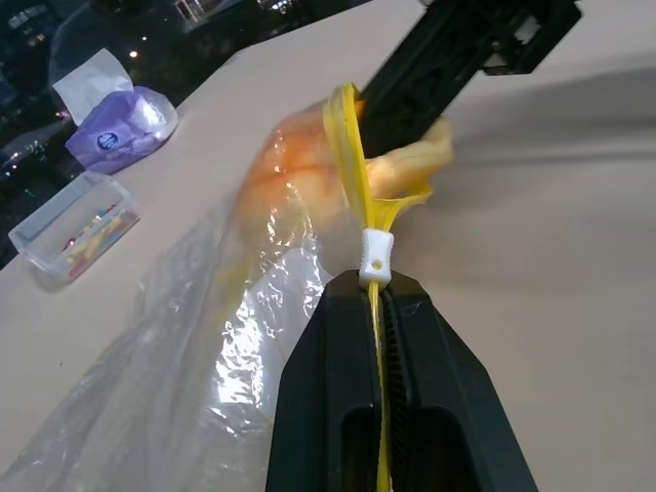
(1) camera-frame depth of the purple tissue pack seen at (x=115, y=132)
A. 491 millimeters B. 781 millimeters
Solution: A
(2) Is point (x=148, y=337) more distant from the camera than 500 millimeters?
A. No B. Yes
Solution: A
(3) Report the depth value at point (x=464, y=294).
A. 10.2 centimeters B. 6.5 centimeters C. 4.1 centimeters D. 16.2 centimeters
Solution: D
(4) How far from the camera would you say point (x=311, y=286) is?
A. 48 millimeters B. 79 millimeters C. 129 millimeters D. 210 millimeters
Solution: C
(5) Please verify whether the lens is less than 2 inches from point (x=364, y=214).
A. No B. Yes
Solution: A
